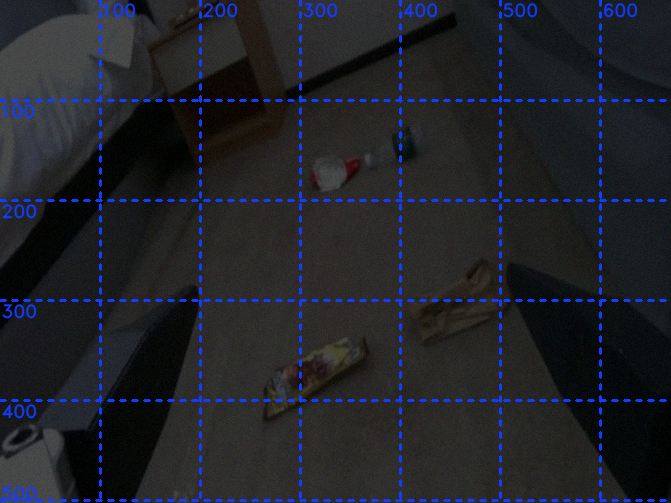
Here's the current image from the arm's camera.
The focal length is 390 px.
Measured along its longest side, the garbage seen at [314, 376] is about 20 centimeters.
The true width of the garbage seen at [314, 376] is 7 centimeters.
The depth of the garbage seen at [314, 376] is 70 centimeters.
